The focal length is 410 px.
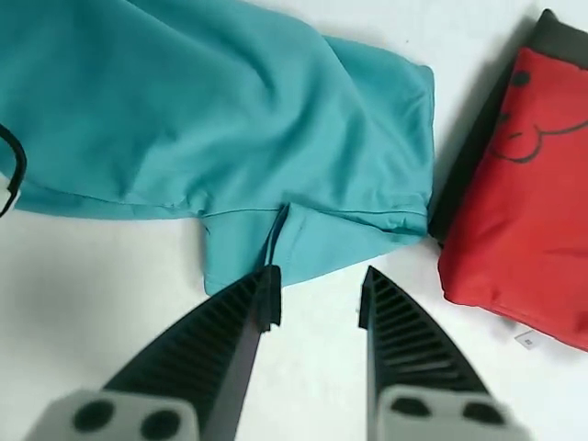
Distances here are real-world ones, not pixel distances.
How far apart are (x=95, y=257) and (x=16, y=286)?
52mm

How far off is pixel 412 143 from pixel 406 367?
6.71 inches

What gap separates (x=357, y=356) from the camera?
27.4 centimetres

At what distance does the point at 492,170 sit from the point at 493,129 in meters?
0.028

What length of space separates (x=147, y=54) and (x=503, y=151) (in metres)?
0.196

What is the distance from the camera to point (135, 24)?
0.724ft

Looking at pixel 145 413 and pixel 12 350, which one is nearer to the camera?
pixel 145 413

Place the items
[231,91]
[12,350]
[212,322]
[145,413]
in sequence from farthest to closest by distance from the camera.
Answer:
[12,350] > [231,91] > [212,322] > [145,413]

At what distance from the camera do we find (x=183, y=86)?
0.729 feet

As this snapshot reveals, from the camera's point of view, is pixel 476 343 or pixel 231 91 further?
pixel 476 343

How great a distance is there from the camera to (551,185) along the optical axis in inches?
8.66

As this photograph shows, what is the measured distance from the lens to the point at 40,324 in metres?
0.260

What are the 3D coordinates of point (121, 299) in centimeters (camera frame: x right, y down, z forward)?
(-11.3, 4.9, 26.0)

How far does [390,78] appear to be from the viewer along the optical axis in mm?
229

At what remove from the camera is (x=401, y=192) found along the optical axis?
9.50 inches

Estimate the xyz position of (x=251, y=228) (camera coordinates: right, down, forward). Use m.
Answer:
(-0.031, 0.004, 0.245)

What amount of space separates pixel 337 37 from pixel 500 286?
165mm

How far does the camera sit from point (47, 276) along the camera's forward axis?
0.836 ft

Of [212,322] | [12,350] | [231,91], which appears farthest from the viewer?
[12,350]

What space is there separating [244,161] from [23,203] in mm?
135

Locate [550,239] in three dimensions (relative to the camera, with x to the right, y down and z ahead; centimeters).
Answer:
(13.3, 1.0, 22.3)

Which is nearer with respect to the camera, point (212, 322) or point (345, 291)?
point (212, 322)

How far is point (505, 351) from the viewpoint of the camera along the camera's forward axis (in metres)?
0.278
